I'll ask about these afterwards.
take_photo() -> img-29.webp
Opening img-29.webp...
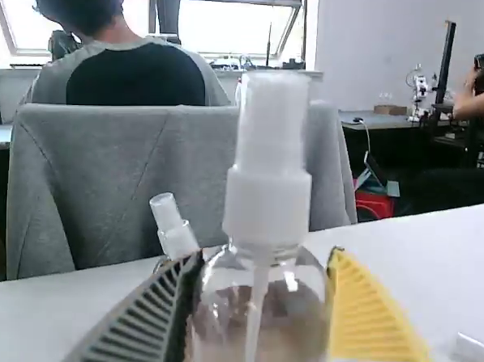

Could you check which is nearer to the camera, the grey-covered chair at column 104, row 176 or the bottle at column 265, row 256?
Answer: the bottle
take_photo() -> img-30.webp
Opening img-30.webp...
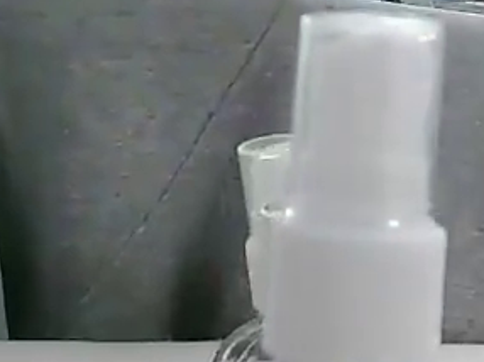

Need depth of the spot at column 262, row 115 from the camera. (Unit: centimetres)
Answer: around 42.1 centimeters
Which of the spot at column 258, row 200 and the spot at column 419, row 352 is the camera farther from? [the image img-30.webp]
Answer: the spot at column 258, row 200
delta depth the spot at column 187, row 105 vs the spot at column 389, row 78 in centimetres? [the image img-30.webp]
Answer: around 33.0 centimeters
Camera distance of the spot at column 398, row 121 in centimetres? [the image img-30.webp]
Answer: around 9.3 centimeters
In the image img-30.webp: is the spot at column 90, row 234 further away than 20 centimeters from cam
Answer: yes
